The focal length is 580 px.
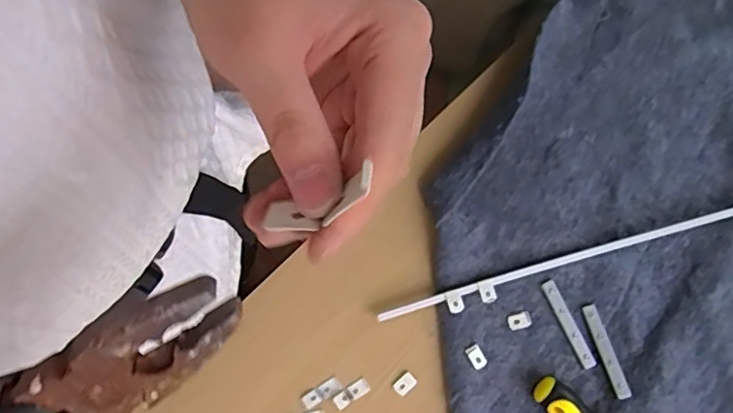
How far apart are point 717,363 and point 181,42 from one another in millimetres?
568

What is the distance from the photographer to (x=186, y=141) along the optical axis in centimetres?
32.0

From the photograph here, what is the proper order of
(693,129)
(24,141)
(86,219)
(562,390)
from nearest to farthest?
(24,141) < (86,219) < (562,390) < (693,129)

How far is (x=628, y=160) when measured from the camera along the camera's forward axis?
2.058 ft

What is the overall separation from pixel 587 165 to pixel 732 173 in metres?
0.155

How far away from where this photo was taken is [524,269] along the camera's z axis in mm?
591

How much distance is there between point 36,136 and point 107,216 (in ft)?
0.189

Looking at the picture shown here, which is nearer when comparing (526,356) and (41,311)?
(41,311)

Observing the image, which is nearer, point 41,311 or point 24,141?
point 24,141

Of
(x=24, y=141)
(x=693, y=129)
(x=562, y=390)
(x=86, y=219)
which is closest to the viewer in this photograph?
(x=24, y=141)

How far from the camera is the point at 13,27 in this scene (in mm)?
201

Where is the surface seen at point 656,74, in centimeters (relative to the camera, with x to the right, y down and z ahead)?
(32.8, -14.9, 65.2)

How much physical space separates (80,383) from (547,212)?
517 millimetres

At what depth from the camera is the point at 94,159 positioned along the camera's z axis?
247mm

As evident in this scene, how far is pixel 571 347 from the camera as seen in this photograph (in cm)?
57.9

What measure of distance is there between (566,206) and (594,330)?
0.130 meters

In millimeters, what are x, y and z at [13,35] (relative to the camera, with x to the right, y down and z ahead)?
(-124, -60, 202)

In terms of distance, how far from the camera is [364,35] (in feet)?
0.640

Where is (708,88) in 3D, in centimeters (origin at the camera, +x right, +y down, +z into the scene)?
(38.2, -13.2, 64.6)

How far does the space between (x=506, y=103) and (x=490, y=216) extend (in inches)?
4.79

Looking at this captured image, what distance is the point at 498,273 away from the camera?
592mm

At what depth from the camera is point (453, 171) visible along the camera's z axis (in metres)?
0.594

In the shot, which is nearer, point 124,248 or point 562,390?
point 124,248
